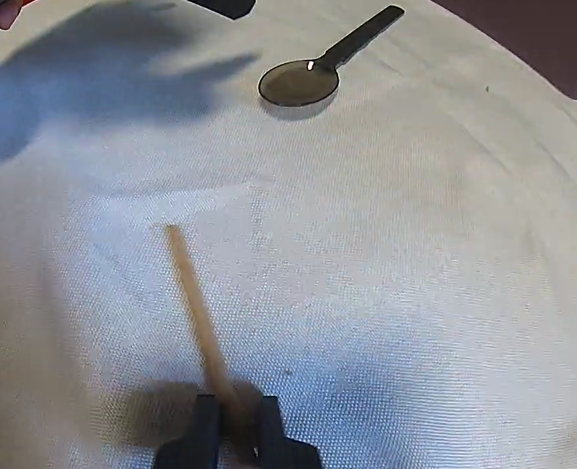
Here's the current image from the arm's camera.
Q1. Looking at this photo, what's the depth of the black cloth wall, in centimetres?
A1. Not in view

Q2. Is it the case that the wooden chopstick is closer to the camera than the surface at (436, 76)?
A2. Yes

